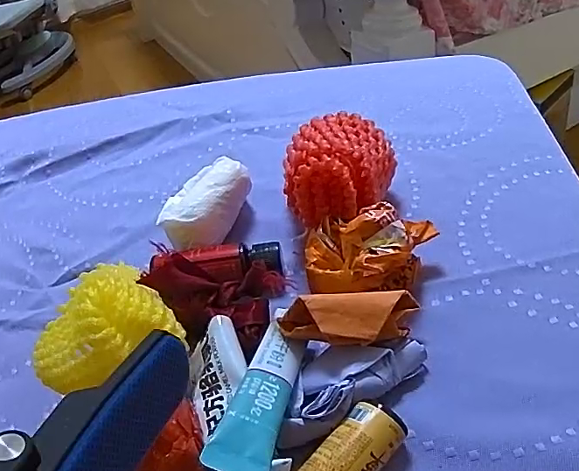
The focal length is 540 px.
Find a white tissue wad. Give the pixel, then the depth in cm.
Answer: (208,194), 29.6 centimeters
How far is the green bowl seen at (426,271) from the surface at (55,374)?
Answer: no green bowl in view
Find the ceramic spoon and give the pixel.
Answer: no ceramic spoon in view
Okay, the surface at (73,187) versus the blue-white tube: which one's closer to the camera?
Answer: the blue-white tube
